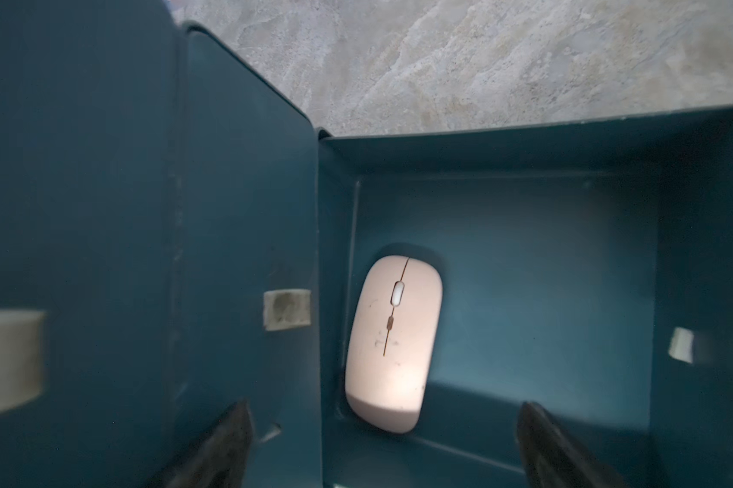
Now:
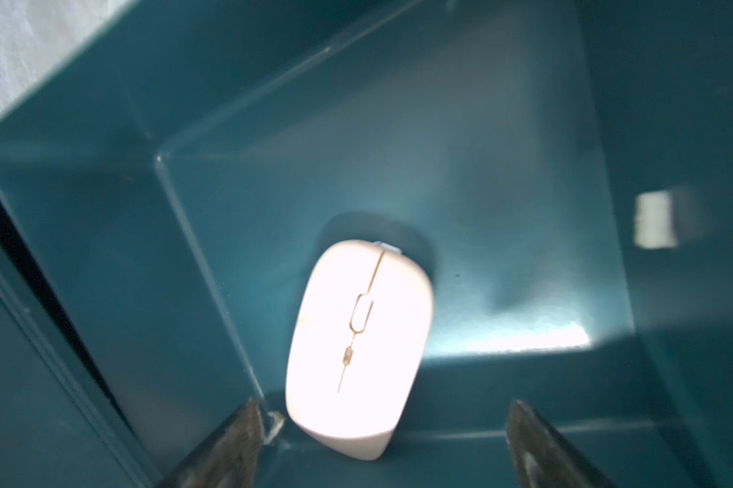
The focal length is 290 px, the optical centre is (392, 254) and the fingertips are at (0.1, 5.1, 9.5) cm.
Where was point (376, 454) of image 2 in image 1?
[402, 429]
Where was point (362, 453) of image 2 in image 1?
[391, 425]
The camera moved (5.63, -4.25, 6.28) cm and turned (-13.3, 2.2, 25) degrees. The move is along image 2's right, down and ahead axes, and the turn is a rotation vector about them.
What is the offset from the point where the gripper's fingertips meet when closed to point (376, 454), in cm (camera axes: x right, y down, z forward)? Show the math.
Same point in image 1: (402, 429)
Lens distortion: small
Corrected for the turn = (402, 429) rotated by (13.3, -2.2, -25) degrees = (443, 333)
Parallax in y = 333 - 454 = -121 px
Pixels from centre = 333 - 254 = 79 px
Depth = (focal length · move down - pixels from centre · move ahead) / parallax = (290 · (-4.25) - 79 · 6.28) / (-121) = (-1232.5 - 496.12) / (-121) = -1728.62 / (-121) = 14.3 cm
Right of the camera ≈ -0.8 cm
Down from the camera ≈ 9.2 cm
From the fingertips = (right, down, depth) - fingertips = (-0.8, 9.2, 14.3) - (0.1, 5.1, 9.5) = (-0.9, 4.1, 4.8) cm
Is that point where the fingertips would close? no
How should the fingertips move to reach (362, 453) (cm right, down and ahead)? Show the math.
Same point in image 1: (391, 425)
Lens distortion: small
Corrected for the turn = (391, 425) rotated by (13.3, -2.2, -25) degrees = (432, 334)
Parallax in y = 334 - 453 = -119 px
Pixels from centre = 334 - 254 = 80 px
Depth = (focal length · move down - pixels from centre · move ahead) / parallax = (290 · (-4.25) - 80 · 6.28) / (-119) = (-1232.5 - 502.4) / (-119) = -1734.9 / (-119) = 14.6 cm
Right of the camera ≈ -1.5 cm
Down from the camera ≈ 9.4 cm
From the fingertips = (right, down, depth) - fingertips = (-1.5, 9.4, 14.6) - (0.1, 5.1, 9.5) = (-1.6, 4.3, 5.1) cm
Is that point where the fingertips would close? no
